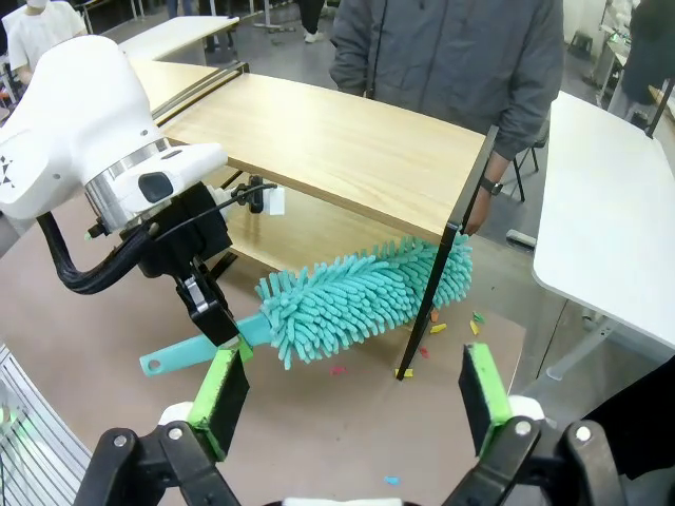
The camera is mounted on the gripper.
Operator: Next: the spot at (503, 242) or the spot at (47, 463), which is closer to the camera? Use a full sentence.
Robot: In this photo, of the spot at (503, 242) and the spot at (47, 463), the one closer to the camera is the spot at (47, 463).
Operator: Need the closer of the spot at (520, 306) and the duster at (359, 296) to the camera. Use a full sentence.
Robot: Of the duster at (359, 296) and the spot at (520, 306), the one nearer the lens is the duster at (359, 296).
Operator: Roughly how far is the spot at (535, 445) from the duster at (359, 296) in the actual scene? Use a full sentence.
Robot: The distance of the spot at (535, 445) from the duster at (359, 296) is about 0.337 meters.
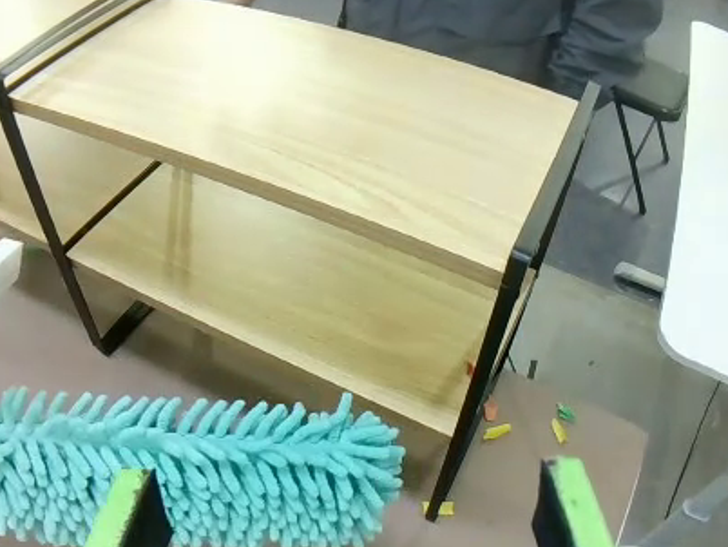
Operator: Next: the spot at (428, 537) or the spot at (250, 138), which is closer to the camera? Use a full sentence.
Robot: In this photo, of the spot at (428, 537) and the spot at (250, 138), the one closer to the camera is the spot at (250, 138).
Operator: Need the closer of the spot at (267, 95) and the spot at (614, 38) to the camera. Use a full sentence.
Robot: Of the spot at (614, 38) and the spot at (267, 95), the one nearer the lens is the spot at (267, 95).
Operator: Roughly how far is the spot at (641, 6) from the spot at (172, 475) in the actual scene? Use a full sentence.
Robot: The distance of the spot at (641, 6) from the spot at (172, 475) is about 0.720 meters.
